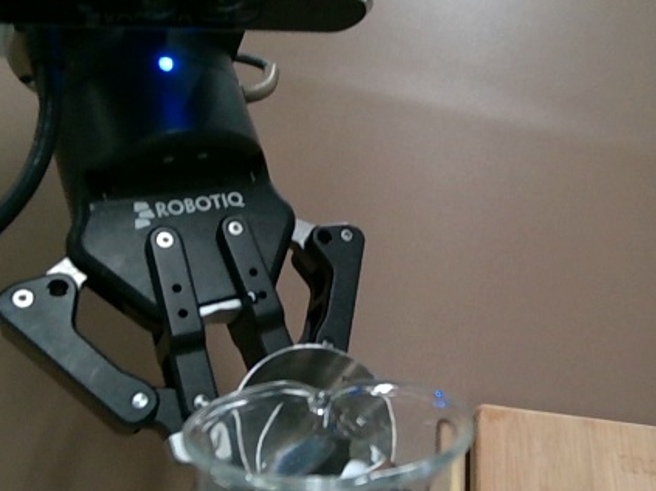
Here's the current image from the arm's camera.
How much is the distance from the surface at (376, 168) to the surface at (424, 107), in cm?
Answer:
9.3 centimeters
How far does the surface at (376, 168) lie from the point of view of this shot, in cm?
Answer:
48.1 centimeters
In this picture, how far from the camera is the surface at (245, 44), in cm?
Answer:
57.0 centimeters
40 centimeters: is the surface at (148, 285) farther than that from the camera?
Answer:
no
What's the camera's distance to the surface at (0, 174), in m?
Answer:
0.452 meters
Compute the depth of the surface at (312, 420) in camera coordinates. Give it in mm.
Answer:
145 millimeters
